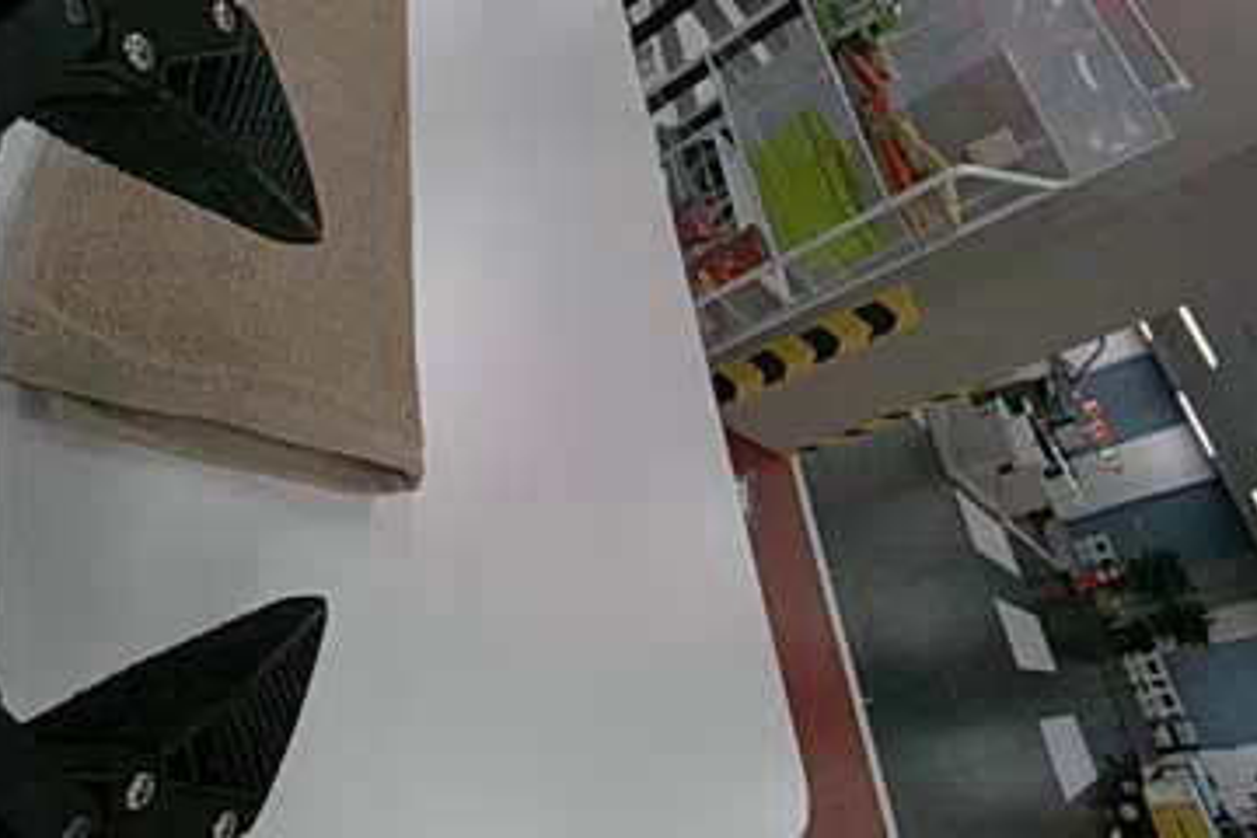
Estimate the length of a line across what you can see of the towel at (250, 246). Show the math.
Real span ≈ 18.8 cm
Opposite edges: (8, 246), (410, 246)
Span in the image = 410 − 8 = 402 px
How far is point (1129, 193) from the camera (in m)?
1.99
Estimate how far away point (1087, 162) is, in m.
1.66
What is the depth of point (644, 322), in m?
0.66
